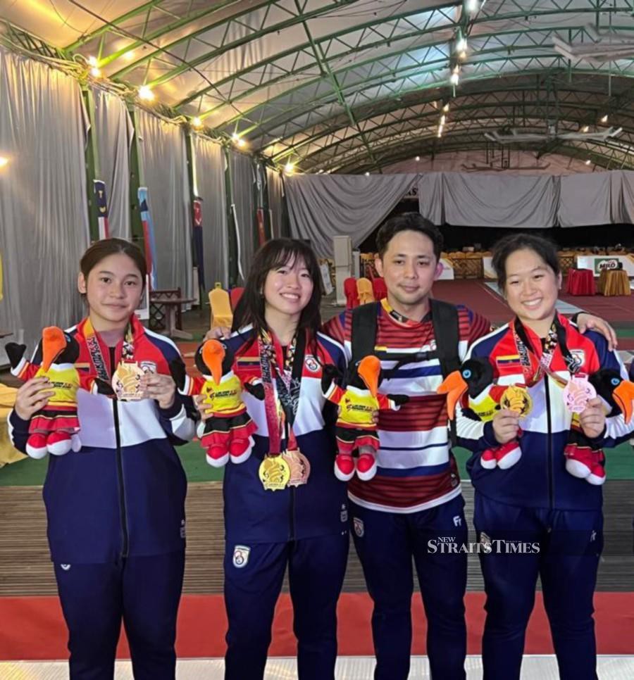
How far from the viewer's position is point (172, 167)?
1374cm

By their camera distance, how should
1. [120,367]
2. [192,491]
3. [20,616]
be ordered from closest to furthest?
[120,367], [20,616], [192,491]

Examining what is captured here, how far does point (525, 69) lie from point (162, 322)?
11903 mm

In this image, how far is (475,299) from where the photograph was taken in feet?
51.5

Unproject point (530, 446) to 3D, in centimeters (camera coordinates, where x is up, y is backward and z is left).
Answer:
(-29, -184, -57)

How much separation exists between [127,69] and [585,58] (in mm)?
8305

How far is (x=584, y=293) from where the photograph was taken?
53.1 feet

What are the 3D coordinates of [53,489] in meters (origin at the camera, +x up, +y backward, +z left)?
(-0.38, -1.76, 0.68)

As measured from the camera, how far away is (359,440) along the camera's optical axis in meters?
1.75

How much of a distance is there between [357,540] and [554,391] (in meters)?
0.69

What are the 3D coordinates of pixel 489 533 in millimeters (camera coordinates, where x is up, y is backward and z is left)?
(-532, -1882, -473)

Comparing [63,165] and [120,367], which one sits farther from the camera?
[63,165]

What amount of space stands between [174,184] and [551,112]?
1577cm

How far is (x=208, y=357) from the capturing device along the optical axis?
67.7 inches

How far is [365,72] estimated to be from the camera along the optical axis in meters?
16.1

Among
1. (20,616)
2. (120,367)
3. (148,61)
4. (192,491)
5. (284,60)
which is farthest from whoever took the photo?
(284,60)

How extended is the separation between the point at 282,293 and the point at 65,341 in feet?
1.88

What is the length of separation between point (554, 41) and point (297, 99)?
241 inches

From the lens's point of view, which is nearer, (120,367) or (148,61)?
(120,367)

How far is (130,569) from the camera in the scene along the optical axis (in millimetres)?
1738

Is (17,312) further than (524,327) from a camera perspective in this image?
Yes

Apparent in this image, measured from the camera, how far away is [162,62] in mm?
11750

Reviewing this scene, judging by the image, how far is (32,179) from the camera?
846 cm
